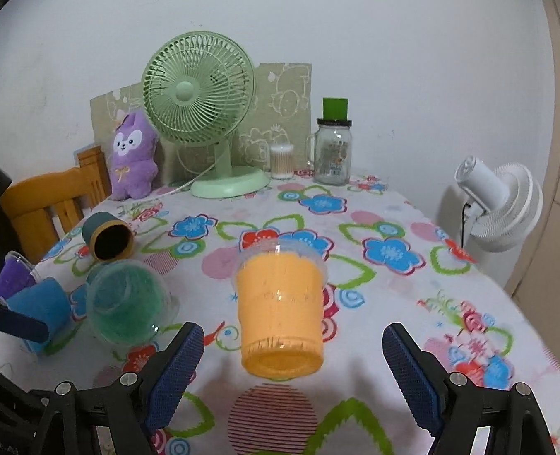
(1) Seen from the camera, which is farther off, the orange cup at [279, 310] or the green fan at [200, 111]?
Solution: the green fan
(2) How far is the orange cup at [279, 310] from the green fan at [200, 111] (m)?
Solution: 0.359 m
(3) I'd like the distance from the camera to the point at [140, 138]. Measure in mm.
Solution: 507 mm
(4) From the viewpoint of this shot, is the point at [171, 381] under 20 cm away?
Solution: yep
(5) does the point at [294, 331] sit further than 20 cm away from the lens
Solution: nope
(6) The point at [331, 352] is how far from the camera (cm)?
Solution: 17.5 cm
